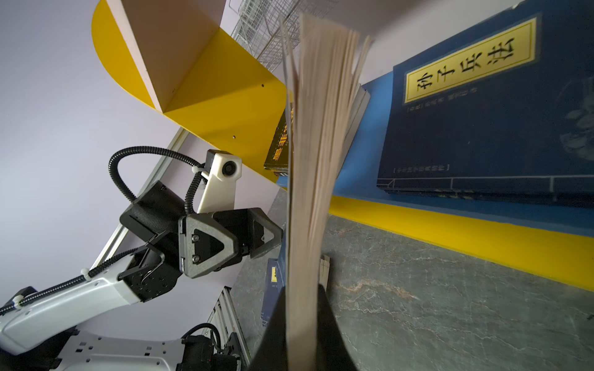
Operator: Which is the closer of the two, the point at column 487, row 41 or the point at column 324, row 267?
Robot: point at column 487, row 41
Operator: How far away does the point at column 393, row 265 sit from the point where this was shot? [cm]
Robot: 33.2
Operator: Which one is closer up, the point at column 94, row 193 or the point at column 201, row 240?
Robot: point at column 201, row 240
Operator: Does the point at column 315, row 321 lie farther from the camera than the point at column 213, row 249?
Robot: No
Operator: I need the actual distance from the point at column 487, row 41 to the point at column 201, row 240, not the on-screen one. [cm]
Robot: 30.7
